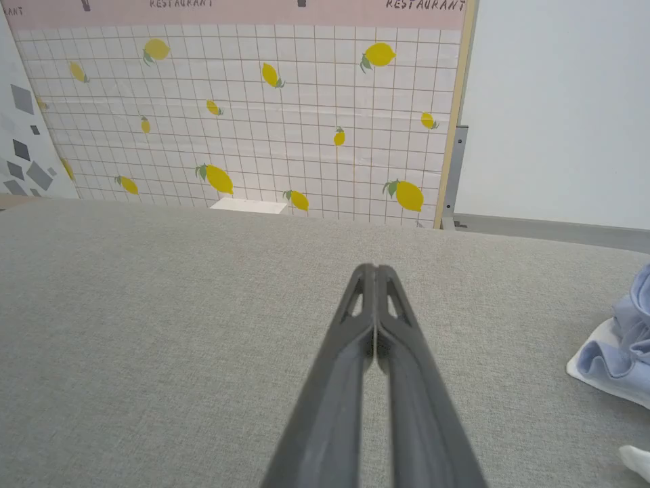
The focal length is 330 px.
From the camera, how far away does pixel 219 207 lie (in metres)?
1.047

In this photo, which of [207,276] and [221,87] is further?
[221,87]

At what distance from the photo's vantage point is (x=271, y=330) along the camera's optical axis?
0.965 feet

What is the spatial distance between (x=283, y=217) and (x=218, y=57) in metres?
0.612

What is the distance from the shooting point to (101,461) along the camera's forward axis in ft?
0.716

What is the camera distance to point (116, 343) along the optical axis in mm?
292

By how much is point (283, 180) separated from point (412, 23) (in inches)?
20.50

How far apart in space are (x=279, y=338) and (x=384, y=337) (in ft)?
0.722

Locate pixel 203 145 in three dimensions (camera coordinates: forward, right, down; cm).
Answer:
(101.1, -34.7, -28.5)

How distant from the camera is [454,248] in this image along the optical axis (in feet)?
1.318

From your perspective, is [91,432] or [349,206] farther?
[349,206]

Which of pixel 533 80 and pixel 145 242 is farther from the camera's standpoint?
pixel 533 80

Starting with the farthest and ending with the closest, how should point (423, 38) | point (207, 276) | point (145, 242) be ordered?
point (423, 38), point (145, 242), point (207, 276)

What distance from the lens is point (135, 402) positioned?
0.248 m

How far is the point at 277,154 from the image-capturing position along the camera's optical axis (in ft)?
3.167

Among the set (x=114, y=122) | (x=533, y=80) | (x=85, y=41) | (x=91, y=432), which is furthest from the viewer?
(x=114, y=122)

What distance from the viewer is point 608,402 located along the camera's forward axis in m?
0.218

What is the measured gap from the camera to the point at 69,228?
0.483 m

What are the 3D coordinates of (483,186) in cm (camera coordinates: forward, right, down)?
(97.6, 48.4, -17.5)

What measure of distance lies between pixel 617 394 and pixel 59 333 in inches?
17.69

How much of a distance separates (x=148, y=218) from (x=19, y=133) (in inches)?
40.72

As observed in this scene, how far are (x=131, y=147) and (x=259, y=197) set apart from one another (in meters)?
0.418

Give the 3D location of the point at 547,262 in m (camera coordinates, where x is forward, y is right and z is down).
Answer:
(0.371, 0.265, 0.023)
